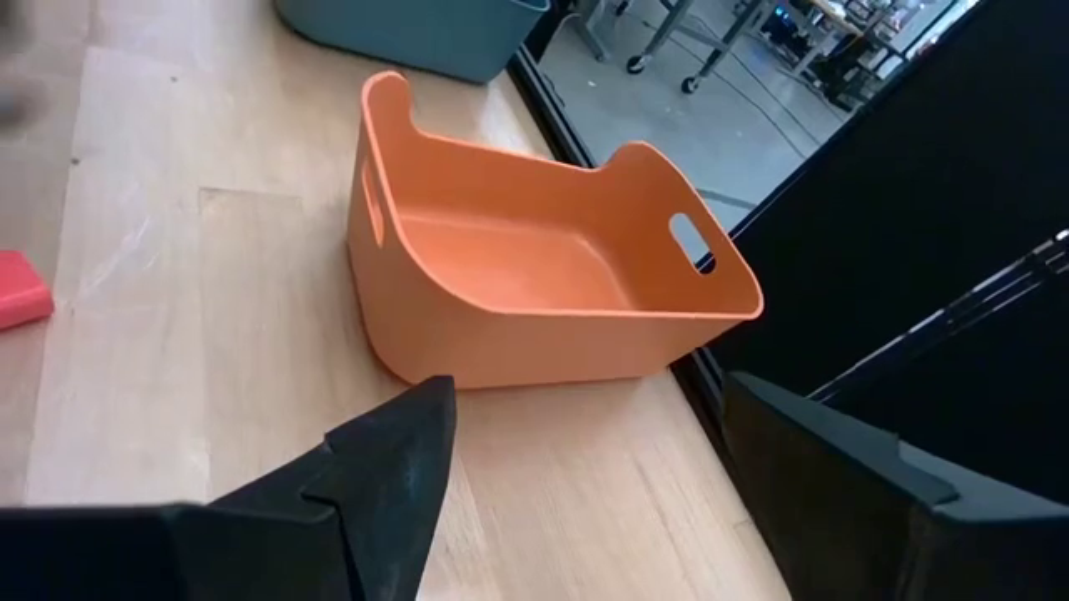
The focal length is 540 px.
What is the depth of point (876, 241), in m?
1.146
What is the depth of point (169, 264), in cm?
22.2
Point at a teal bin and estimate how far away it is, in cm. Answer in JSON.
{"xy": [455, 39], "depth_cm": 40.8}
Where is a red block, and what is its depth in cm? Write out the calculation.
Position in the image: (27, 306)
Edges: (26, 261), (26, 321)
Span in the image = 321 - 261 = 60 px
True span ≈ 2.0 cm
Depth = focal length × true span / span in the image = 540 × 2.0 / 60 = 18.0 cm
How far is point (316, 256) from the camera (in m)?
0.262
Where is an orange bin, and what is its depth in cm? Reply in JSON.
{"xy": [531, 284], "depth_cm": 32.3}
